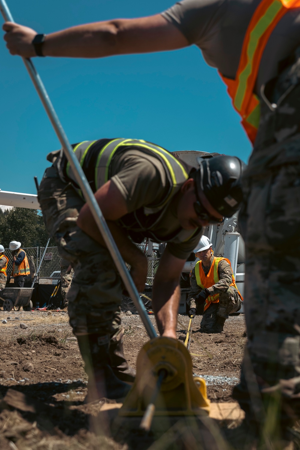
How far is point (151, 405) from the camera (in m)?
1.555
